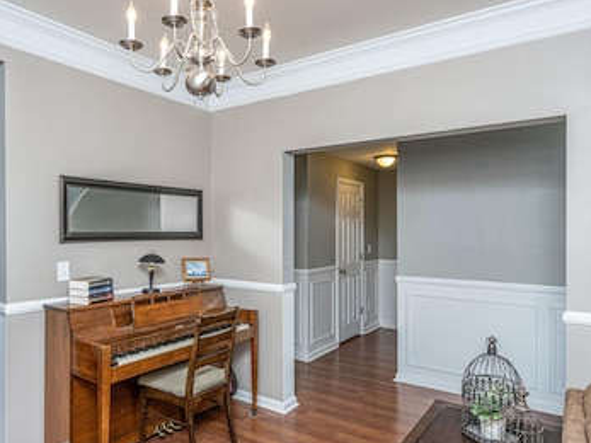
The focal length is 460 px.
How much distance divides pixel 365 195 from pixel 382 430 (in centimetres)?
376

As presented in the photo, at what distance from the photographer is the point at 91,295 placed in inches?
103

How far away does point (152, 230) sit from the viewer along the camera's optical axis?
328cm

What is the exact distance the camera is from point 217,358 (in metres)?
2.71

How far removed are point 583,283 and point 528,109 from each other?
96 centimetres

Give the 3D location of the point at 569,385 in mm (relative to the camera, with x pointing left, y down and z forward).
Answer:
(-1434, 886, 2661)

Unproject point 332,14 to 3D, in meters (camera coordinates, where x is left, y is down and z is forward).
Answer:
(-0.19, -1.15, 2.67)

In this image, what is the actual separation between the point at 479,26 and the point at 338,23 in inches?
31.1

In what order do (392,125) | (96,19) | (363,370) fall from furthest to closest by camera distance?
(363,370), (392,125), (96,19)

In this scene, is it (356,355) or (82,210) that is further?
(356,355)

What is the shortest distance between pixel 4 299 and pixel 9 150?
2.76 ft

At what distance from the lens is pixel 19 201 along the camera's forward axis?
2428 mm

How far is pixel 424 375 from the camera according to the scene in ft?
14.1

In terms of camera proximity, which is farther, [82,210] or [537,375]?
[537,375]

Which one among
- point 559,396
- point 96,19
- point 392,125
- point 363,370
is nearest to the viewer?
point 96,19

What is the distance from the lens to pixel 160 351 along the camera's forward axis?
8.72 feet

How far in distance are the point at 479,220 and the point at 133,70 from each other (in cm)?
307

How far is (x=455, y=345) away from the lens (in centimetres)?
422

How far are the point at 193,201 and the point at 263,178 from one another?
607 millimetres

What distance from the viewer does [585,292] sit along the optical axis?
260 centimetres

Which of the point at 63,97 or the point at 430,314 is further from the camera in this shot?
the point at 430,314

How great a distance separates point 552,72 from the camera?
268 centimetres

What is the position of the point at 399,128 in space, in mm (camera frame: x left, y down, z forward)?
(-628, -581, 3055)
